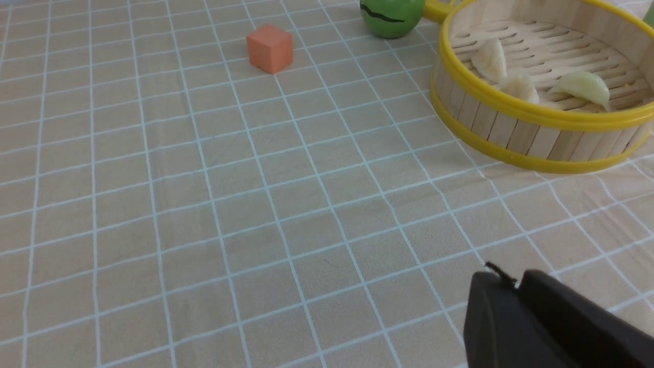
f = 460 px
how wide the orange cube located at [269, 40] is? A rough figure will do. approximately 2 inches
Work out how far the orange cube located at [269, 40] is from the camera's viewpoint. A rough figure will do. approximately 19 inches
